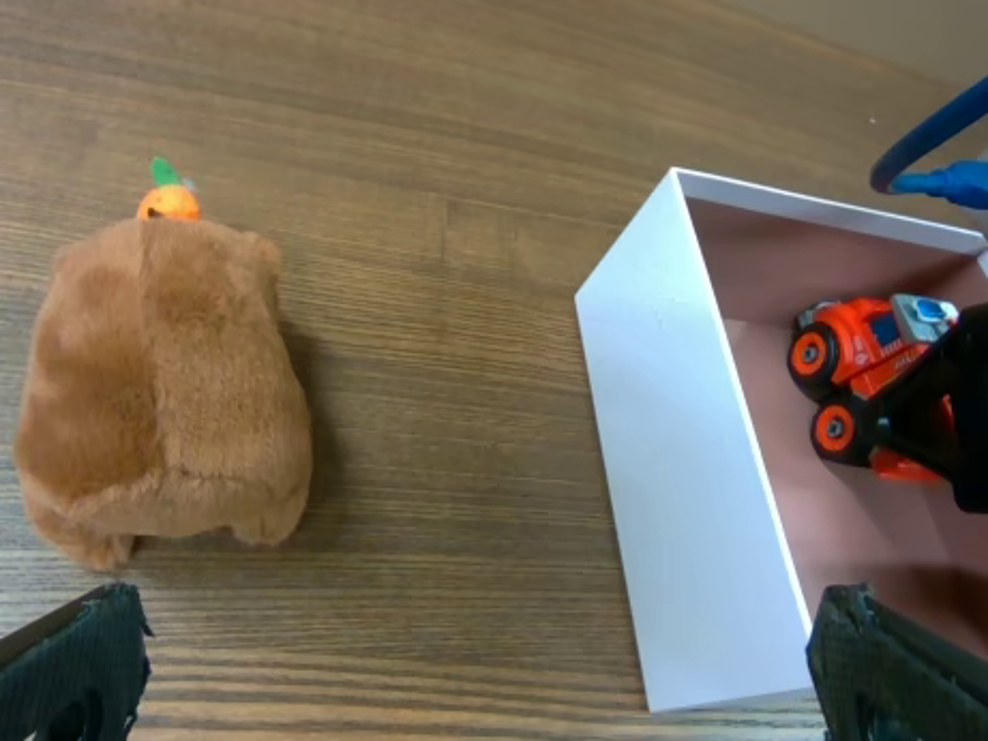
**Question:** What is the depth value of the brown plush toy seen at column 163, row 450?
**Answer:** 18 cm.

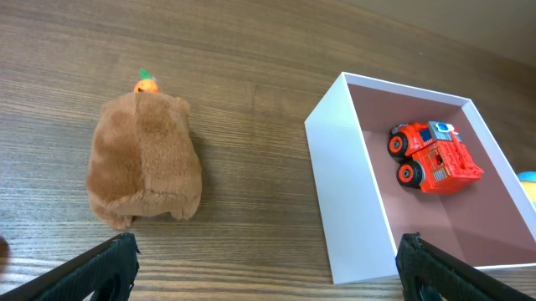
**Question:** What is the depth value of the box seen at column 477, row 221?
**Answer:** 30 cm.

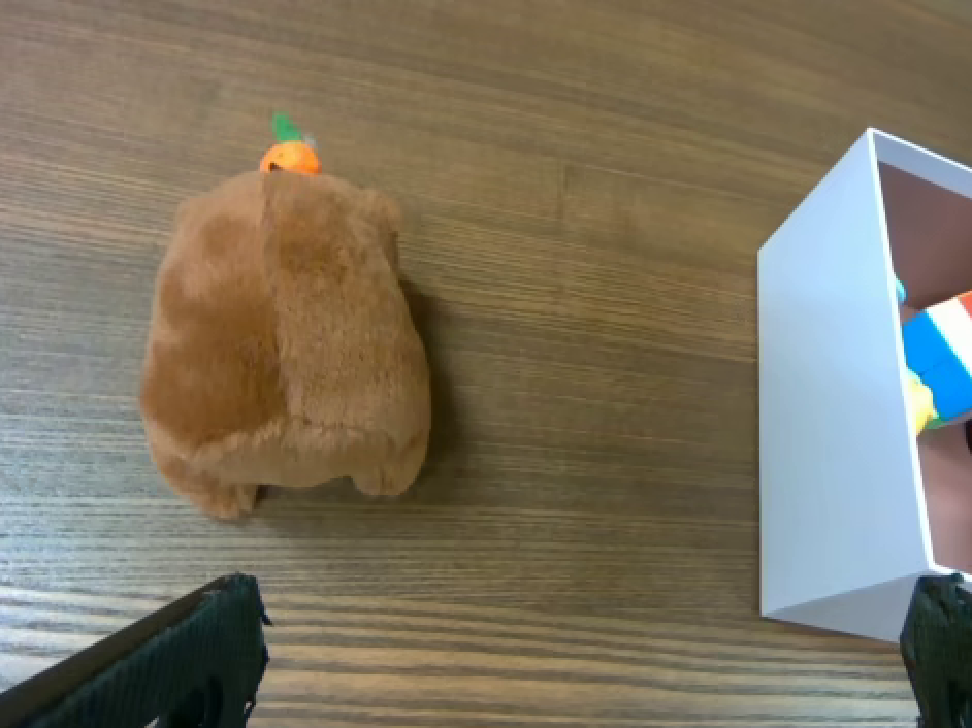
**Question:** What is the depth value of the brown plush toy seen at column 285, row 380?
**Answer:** 17 cm.

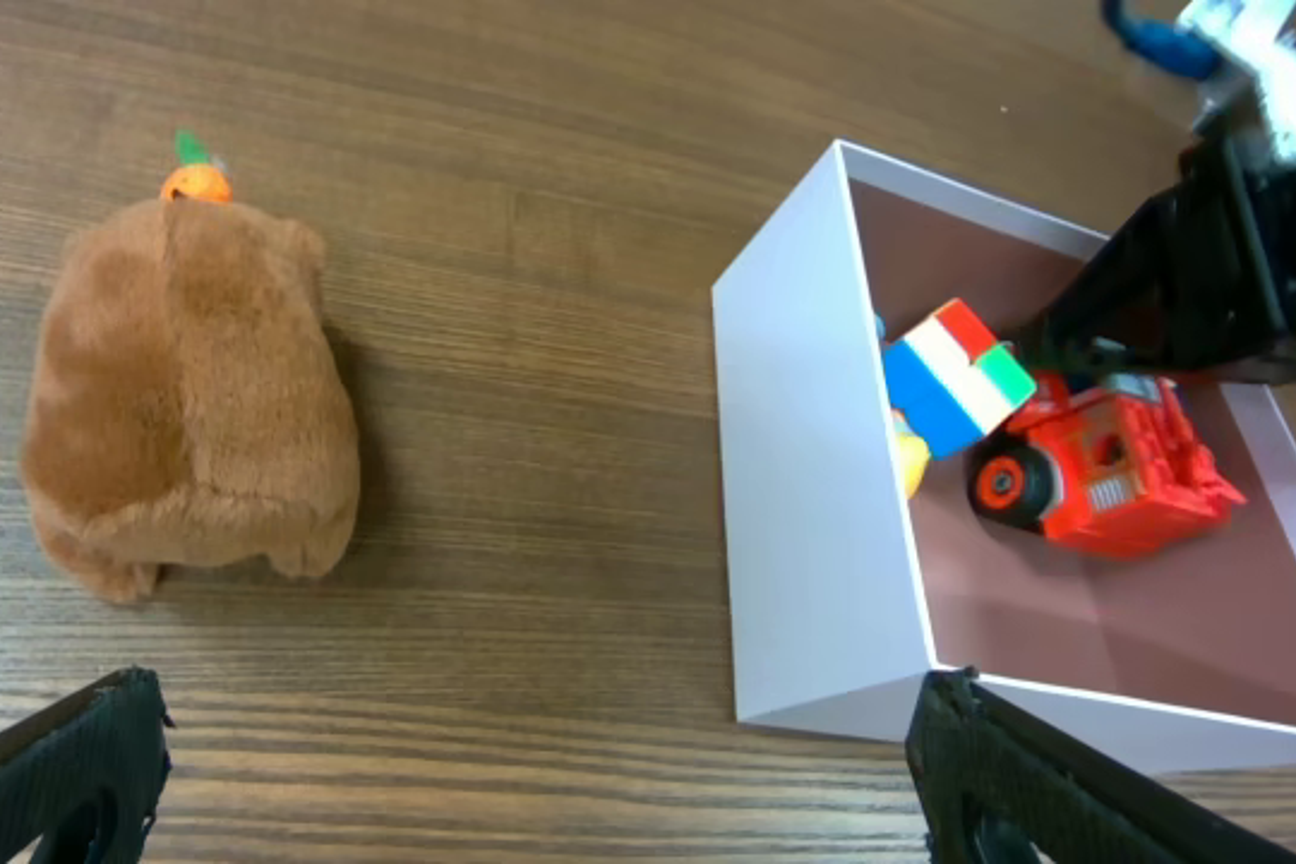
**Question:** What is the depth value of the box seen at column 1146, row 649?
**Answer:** 31 cm.

